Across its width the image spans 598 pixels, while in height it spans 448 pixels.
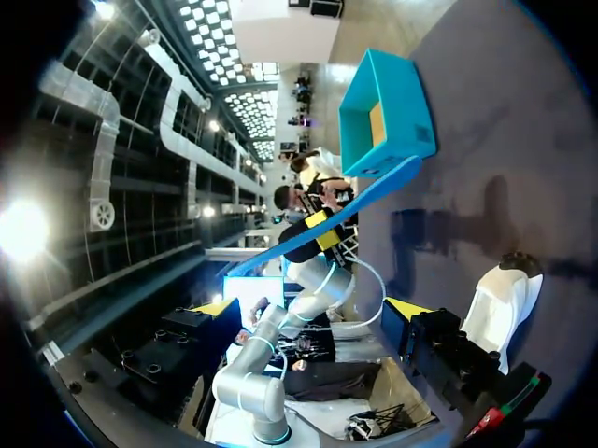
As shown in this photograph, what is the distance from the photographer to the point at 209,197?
6880 millimetres

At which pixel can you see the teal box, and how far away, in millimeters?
(387,111), 342 millimeters

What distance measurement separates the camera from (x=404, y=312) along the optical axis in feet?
0.297

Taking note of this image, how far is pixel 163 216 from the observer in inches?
191.05

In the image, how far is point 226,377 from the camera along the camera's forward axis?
0.364 meters

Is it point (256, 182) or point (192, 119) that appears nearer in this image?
point (192, 119)

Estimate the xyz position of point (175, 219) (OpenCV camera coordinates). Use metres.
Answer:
(-4.530, -0.321, 5.356)

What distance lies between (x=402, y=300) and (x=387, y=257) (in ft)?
0.560

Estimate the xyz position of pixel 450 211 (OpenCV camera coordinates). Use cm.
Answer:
(29.5, -3.9, 34.3)

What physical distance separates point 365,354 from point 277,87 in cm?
805.0

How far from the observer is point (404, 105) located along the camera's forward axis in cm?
34.6

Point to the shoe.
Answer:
(500,300)

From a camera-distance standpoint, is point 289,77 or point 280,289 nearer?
point 280,289

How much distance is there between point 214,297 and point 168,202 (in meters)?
3.901

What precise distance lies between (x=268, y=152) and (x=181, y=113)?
13.277ft

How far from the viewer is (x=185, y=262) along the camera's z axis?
18.488ft

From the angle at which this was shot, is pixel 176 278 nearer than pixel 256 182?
Yes

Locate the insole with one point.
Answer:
[330,222]

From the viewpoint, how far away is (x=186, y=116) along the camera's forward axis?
4873 millimetres

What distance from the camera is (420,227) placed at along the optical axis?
1.521 feet
